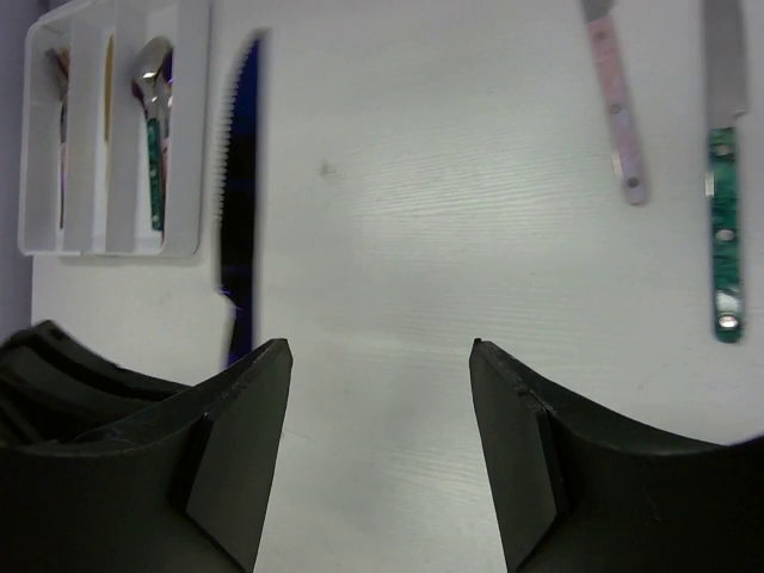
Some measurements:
Q: If you covered the half of the photo that doesn't show the pink handle at pixel (627, 158), which half would stay visible, left or right?
A: right
Q: Which side edge, left or right, could the knife at pixel (725, 80) reach with the shorter sideways trip?
A: right
